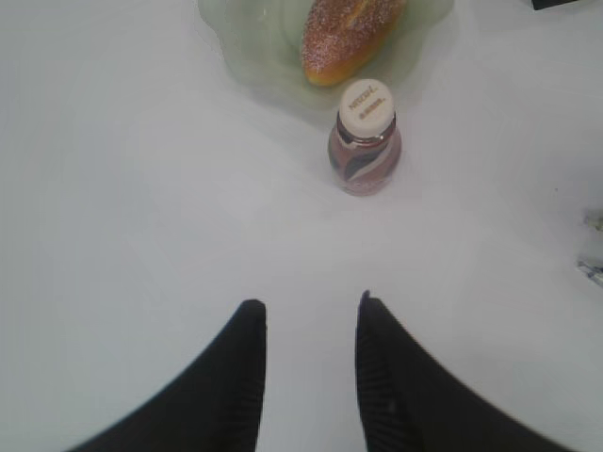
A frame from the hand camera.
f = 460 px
Relative to the jaws, the side-to-side position of the bread is 32 millimeters right.
Along the tool axis, the bread sits beyond the tool tip by 309 millimeters.
